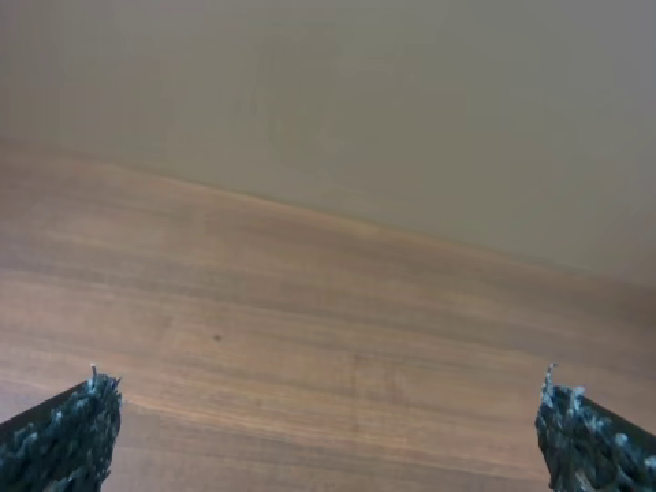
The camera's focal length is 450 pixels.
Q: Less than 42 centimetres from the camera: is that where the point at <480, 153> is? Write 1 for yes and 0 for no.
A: 0
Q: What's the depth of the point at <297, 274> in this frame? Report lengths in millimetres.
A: It's about 494 millimetres away.
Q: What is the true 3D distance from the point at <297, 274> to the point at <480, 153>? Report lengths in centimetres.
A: Roughly 31.0 centimetres.
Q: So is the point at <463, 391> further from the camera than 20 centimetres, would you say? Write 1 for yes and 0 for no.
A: 1
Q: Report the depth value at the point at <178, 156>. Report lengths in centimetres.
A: About 61.4 centimetres.
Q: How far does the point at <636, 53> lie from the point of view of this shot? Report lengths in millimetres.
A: Roughly 538 millimetres from the viewpoint.
